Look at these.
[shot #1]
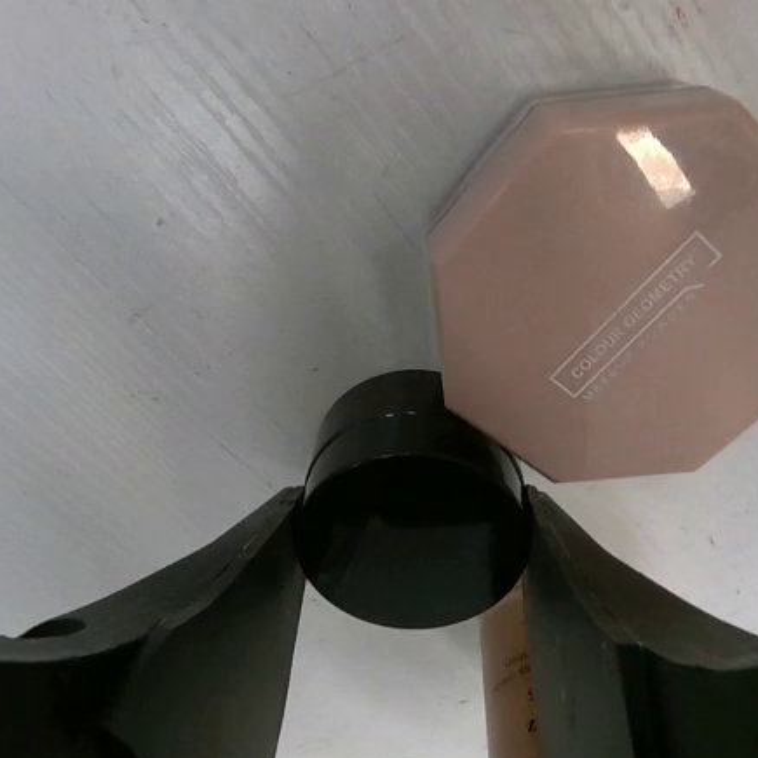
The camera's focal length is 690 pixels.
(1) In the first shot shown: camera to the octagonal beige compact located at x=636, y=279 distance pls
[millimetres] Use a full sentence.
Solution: The depth of the octagonal beige compact located at x=636, y=279 is 105 mm.
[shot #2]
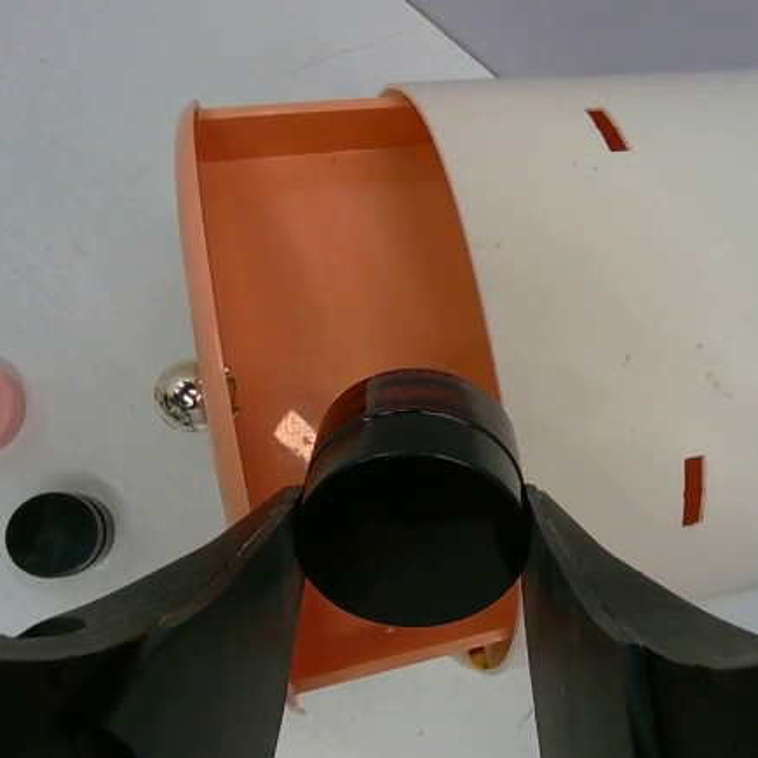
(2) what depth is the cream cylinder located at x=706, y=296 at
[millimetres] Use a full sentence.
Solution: The cream cylinder located at x=706, y=296 lies at roughly 197 mm from the camera.
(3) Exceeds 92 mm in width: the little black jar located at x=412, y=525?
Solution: Nope
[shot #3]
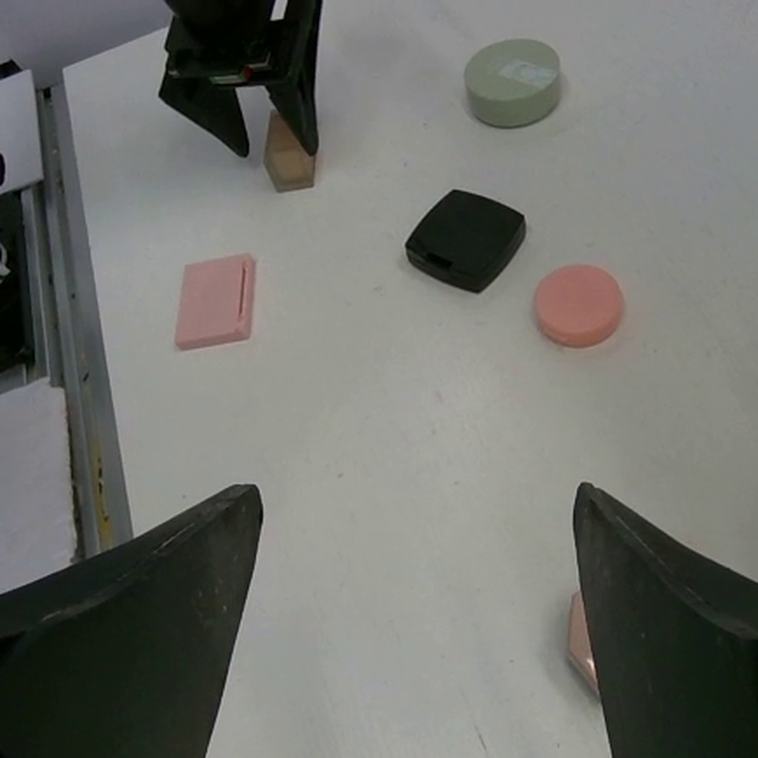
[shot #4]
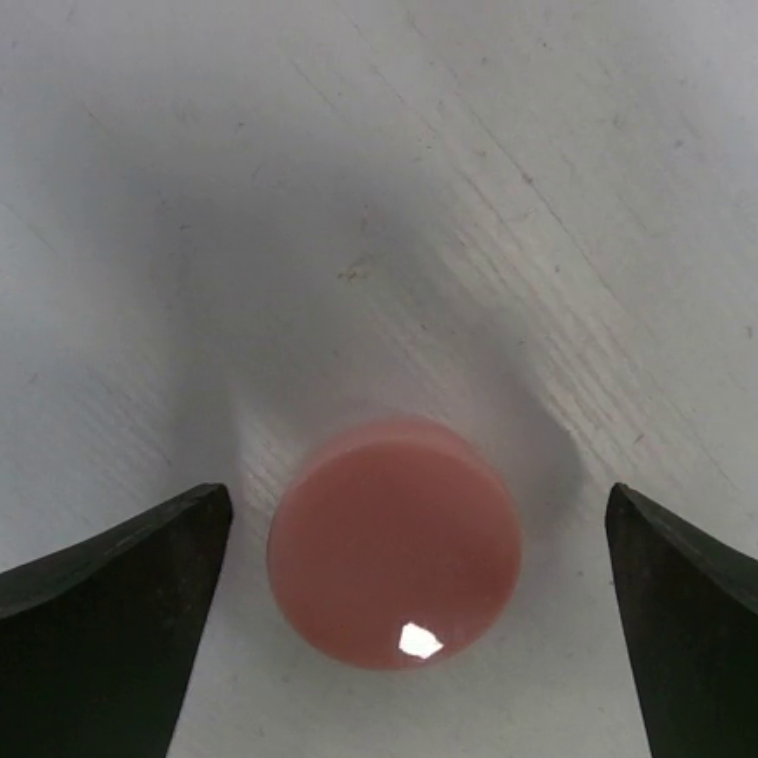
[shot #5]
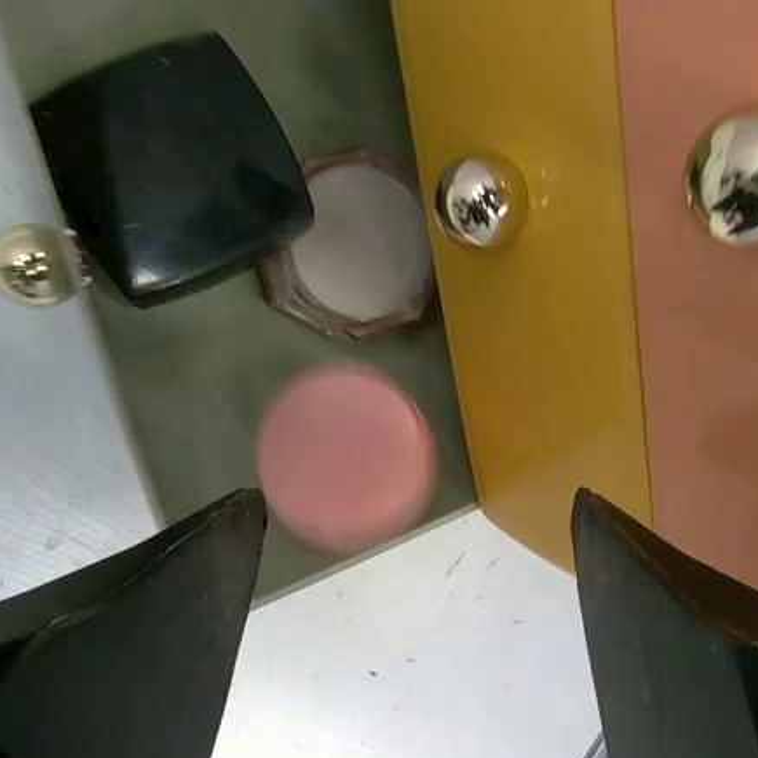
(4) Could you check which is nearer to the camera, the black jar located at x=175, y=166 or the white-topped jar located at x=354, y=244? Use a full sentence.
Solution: Of the white-topped jar located at x=354, y=244 and the black jar located at x=175, y=166, the one nearer the lens is the black jar.
